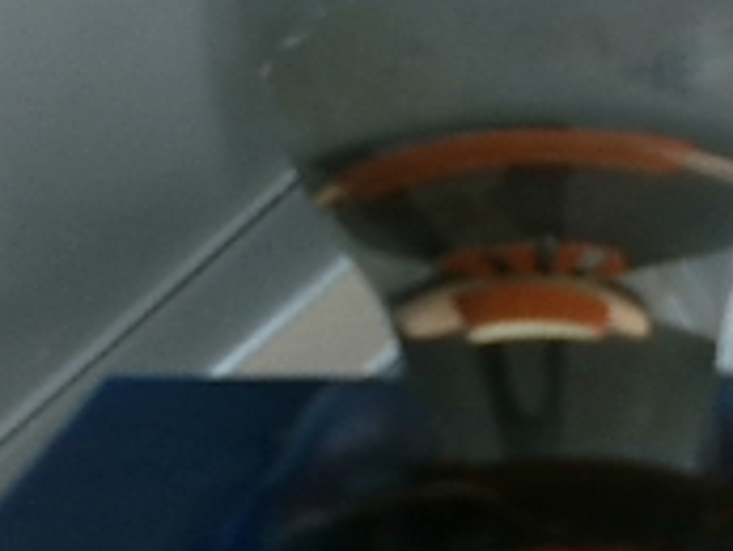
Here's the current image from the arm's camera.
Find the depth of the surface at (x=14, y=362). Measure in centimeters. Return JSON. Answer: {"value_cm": 12.1}
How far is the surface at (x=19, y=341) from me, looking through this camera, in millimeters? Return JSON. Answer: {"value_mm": 121}
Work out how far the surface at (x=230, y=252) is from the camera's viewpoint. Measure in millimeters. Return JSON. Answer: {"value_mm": 119}
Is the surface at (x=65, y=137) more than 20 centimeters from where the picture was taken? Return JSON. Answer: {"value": false}
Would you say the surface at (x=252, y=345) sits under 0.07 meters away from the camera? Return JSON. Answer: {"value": false}
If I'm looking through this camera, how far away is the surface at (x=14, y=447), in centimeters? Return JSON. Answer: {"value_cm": 12.2}
